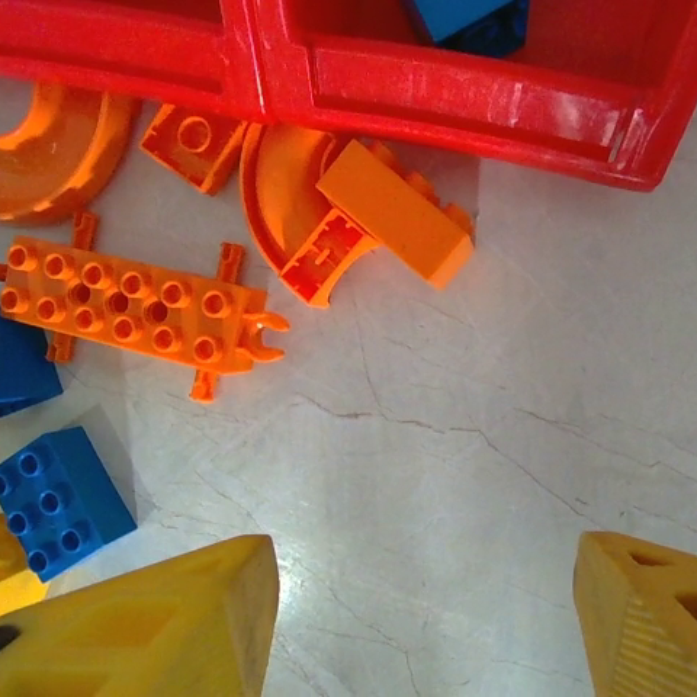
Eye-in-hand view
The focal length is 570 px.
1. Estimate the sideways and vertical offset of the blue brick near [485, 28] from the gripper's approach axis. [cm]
Move the gripper 2.0 cm right and 8.4 cm up.
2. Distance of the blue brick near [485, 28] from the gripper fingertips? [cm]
16.0 cm from the fingertips.
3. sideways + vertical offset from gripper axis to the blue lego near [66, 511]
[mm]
The in-plane displacement from the gripper axis to the blue lego near [66, 511] amounts to 131 mm left and 74 mm down.
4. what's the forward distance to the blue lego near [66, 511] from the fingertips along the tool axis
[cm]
The blue lego near [66, 511]: 9.3 cm.
